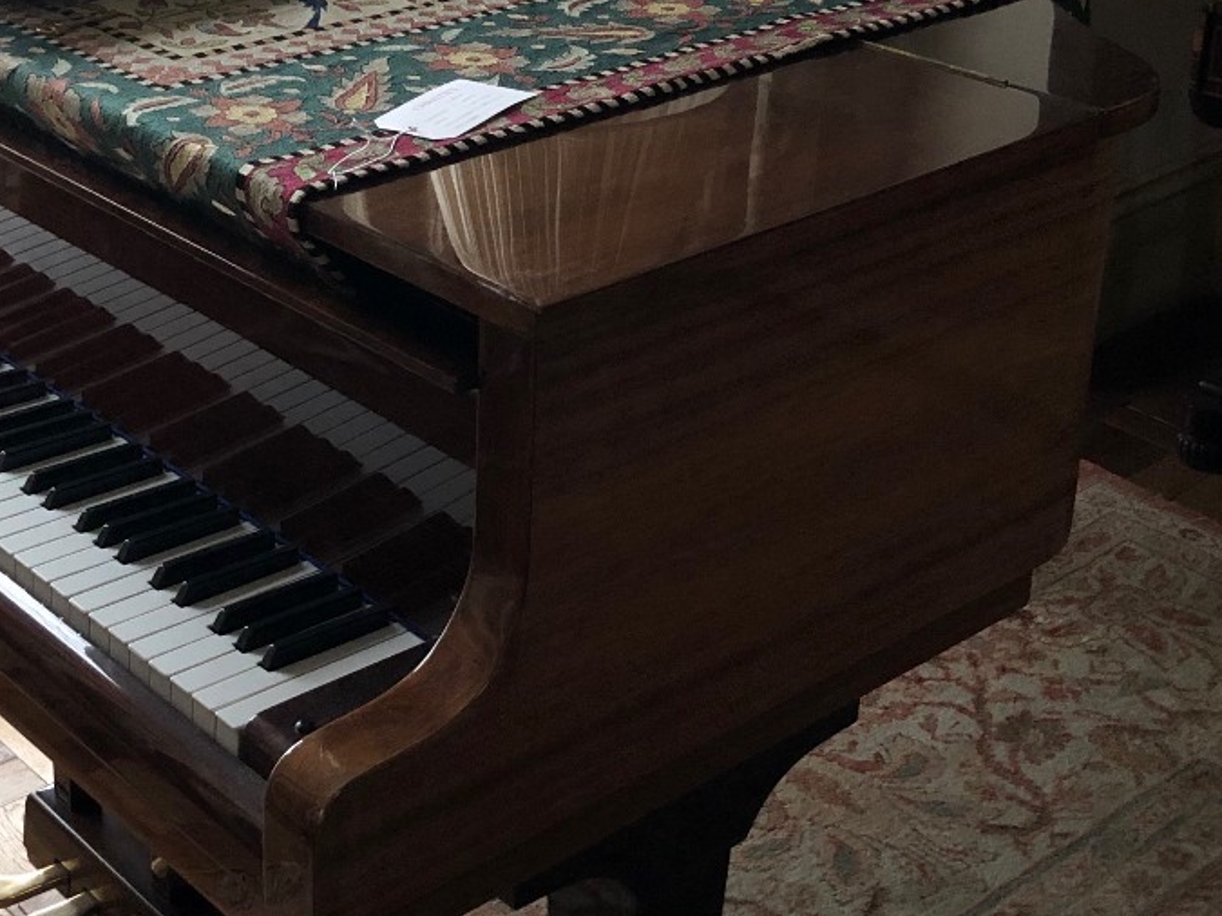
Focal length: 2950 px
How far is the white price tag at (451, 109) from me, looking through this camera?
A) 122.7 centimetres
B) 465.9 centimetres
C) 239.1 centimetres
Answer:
C
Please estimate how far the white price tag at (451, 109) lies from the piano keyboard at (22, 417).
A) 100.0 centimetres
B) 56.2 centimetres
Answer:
B
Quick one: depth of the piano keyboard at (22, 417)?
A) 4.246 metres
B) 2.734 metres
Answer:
B
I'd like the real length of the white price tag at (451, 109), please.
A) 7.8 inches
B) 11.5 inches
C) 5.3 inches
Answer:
C
